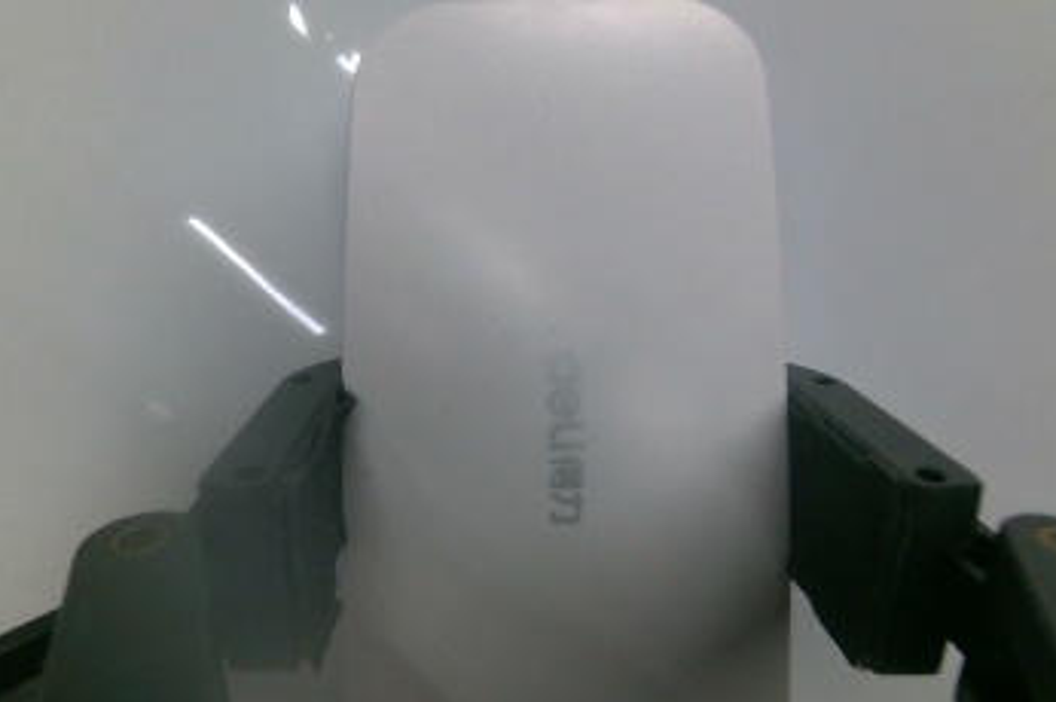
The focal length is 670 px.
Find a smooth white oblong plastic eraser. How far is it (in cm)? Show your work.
Position in the image: (563, 563)
Edges: (346, 366), (782, 366)
Span in pixels = 782 - 346 = 436 px
Real span ≈ 5.8 cm
Depth = focal length · real span / span in pixels = 670 · 5.8 / 436 = 8.9 cm
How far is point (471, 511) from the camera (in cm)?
8.7
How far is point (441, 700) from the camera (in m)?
0.087
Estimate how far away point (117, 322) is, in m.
0.124
